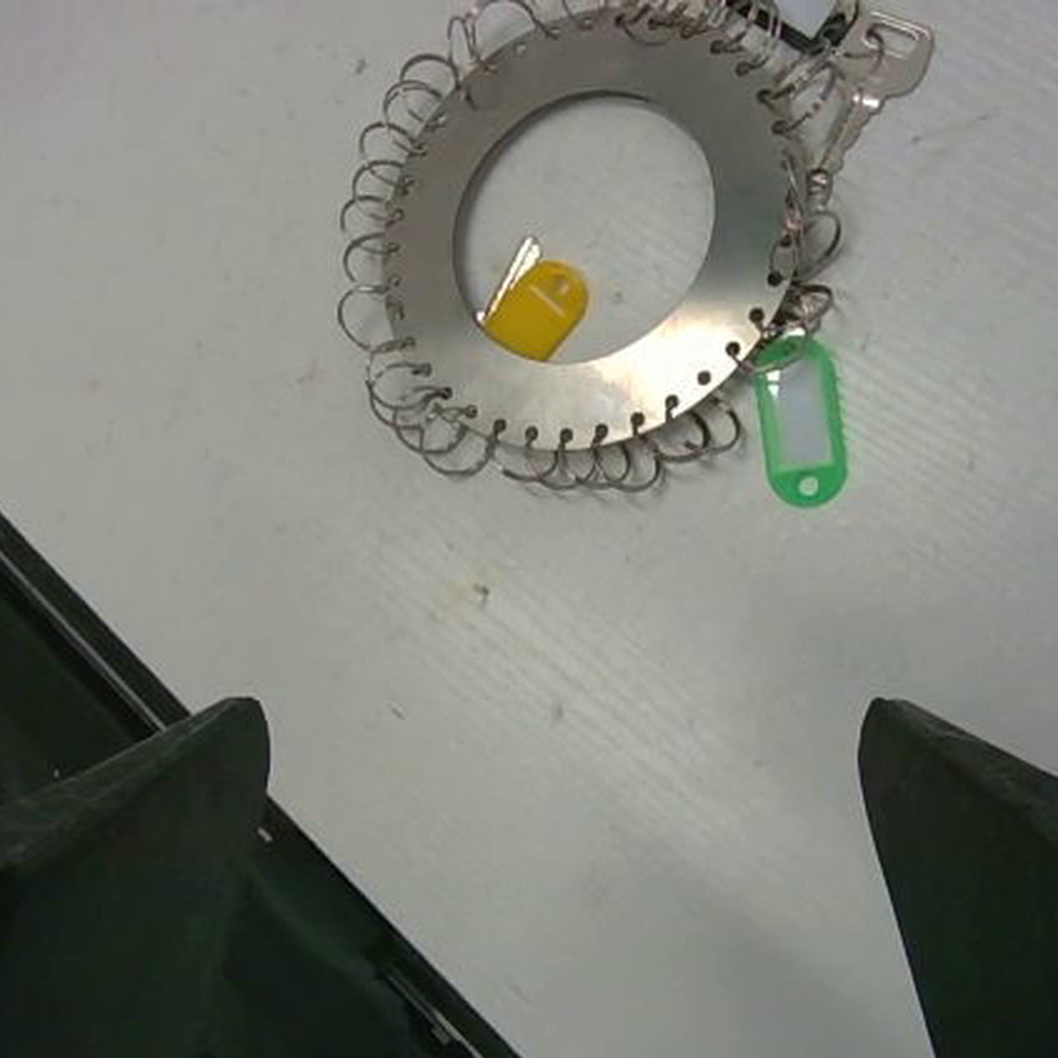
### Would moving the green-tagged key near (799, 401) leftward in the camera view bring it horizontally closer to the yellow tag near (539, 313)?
Yes

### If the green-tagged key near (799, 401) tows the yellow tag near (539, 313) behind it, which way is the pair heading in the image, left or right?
Right

